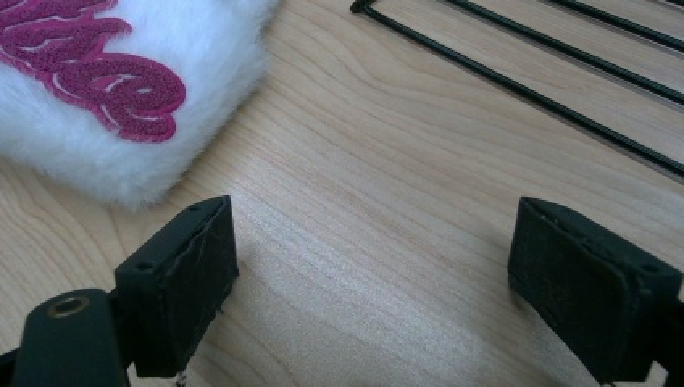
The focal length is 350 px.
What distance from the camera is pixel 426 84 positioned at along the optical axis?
0.448 ft

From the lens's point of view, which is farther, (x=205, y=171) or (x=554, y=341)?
(x=205, y=171)

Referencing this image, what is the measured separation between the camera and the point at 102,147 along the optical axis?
0.112 m

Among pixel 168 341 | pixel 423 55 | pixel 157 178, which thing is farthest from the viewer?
pixel 423 55

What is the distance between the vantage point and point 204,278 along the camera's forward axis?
0.235 feet

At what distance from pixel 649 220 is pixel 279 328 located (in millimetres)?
116

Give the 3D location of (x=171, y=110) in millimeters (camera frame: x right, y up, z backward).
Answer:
(-59, 29, -121)

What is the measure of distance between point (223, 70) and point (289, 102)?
2.8 centimetres

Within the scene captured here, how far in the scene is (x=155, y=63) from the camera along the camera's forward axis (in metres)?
0.125

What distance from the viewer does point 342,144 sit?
123 mm

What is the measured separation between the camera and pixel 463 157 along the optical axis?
12.0cm

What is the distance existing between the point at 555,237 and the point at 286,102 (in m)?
0.099

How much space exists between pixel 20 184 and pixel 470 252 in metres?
0.147

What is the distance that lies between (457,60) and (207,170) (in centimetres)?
10.6

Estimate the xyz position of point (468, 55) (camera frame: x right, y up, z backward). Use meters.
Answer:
(0.053, 0.057, -0.144)

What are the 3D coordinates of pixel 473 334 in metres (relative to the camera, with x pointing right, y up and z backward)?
(0.035, -0.038, -0.093)

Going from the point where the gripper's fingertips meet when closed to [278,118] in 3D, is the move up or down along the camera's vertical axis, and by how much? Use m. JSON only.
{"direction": "up", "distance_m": 0.034}

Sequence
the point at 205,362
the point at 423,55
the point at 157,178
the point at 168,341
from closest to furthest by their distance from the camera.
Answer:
the point at 168,341 → the point at 205,362 → the point at 157,178 → the point at 423,55

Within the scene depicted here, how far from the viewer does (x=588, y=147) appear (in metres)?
0.122

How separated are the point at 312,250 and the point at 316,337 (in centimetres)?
2.4

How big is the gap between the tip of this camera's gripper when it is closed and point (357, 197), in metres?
0.006

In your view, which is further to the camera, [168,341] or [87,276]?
[87,276]

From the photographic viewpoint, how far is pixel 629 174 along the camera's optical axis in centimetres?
11.6

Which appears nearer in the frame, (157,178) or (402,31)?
(157,178)

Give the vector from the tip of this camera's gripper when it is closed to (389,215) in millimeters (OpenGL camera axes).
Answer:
(6, 0, 2)

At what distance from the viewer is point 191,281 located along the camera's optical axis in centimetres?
6.7

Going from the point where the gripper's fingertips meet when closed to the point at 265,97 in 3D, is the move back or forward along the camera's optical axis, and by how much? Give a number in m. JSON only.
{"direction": "forward", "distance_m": 0.022}
